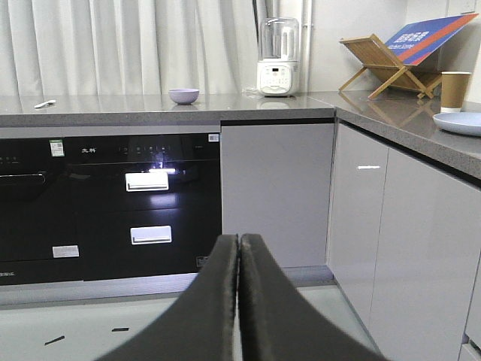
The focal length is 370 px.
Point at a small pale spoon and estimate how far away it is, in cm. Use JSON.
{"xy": [46, 103], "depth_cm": 157.8}
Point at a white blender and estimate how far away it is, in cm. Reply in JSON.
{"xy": [278, 56], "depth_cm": 182.3}
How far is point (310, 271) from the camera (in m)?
1.71
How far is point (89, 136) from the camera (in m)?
1.41
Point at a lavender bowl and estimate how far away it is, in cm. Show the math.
Location: (184, 95)
Edge pixels: (169, 97), (198, 97)
Apparent span = 198 − 169 = 29 px
Actual span ≈ 11.7 cm
Depth = focal length × actual span / apparent span = 370 × 11.7 / 29 = 149.3 cm
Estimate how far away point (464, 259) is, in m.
0.78
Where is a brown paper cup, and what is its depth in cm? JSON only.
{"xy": [454, 91], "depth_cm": 123.0}
